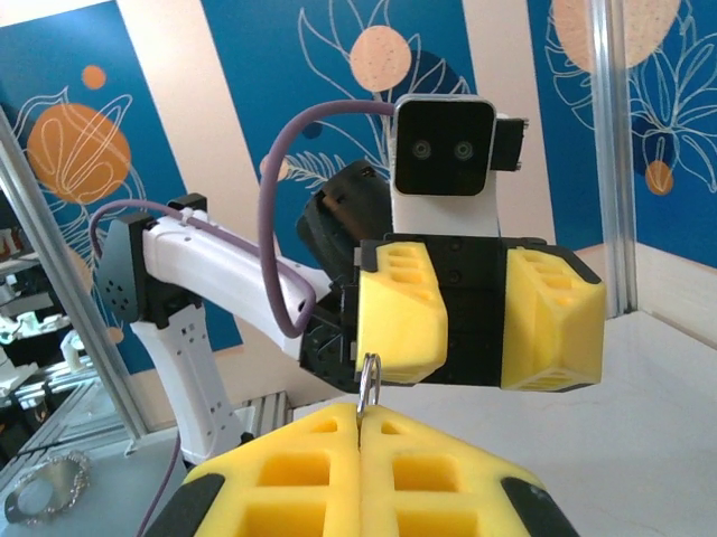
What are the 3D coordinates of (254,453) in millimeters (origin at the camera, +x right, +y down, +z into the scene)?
(-16, 30, 70)

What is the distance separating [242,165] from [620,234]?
0.725 m

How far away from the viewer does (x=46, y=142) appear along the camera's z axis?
0.713 metres

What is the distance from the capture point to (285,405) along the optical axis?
2.820ft

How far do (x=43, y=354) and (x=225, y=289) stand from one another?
1186 millimetres

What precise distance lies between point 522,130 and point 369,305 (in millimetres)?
112

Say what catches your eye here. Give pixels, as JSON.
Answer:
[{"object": "small split ring", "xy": [369, 382]}]

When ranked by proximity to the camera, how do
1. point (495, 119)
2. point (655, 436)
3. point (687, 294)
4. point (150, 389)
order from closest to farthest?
point (495, 119) → point (655, 436) → point (687, 294) → point (150, 389)

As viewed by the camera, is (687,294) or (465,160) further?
(687,294)

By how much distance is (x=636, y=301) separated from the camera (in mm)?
888

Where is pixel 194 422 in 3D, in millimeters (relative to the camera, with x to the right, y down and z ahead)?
(-184, 175, 498)

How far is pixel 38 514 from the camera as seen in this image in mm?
710

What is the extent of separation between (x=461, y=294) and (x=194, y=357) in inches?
14.71

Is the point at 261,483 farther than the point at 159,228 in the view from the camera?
No

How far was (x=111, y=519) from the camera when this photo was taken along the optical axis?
67.0 centimetres

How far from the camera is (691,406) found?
23.71 inches

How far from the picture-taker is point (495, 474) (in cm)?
6.4

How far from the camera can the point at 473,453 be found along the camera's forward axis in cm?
7.0
